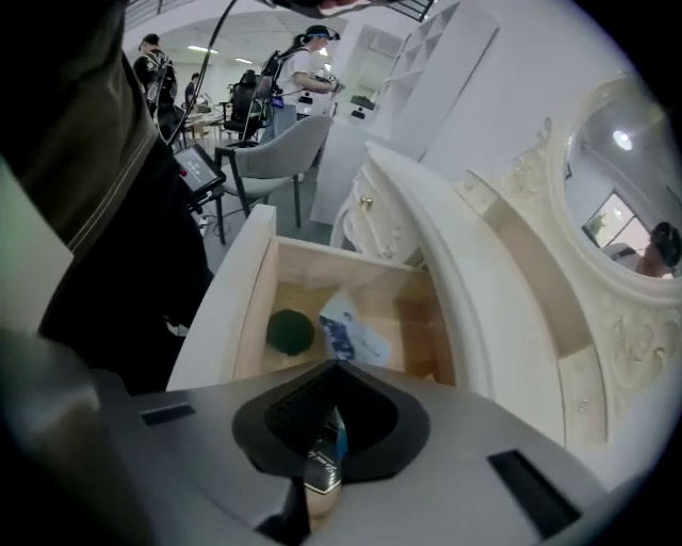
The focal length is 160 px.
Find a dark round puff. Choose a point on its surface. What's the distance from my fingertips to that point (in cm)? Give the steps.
Where the fingertips would meet: at (328, 354), depth ≈ 10.7 cm
Dark round puff: at (289, 332), depth ≈ 17.5 cm
Forward = object depth - fingertip depth = 17.5 - 10.7 = 6.8 cm
Right of the fingertips ≈ -4.9 cm
Down from the fingertips ≈ 0.8 cm
Total distance = sqrt(forward^2 + right^2 + down^2) = sqrt(6.8^2 + (-4.9)^2 + 0.8^2) = 8.4 cm
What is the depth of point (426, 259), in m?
0.164
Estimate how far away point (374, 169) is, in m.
0.322
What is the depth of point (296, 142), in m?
0.478
